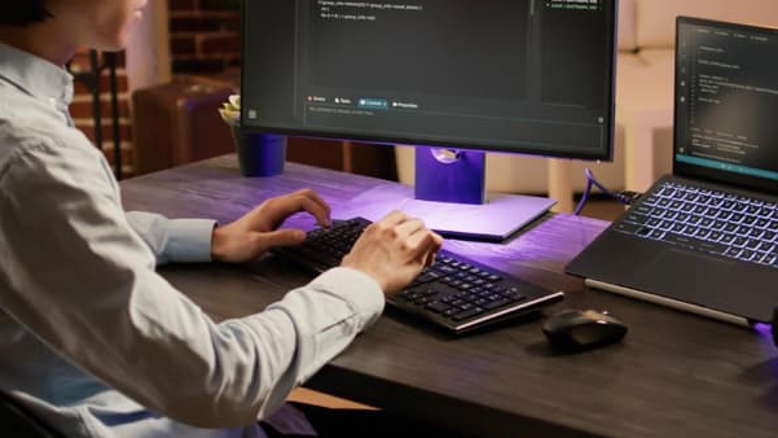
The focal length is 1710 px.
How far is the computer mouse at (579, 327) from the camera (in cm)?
200.4
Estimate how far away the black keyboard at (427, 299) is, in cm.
215.4
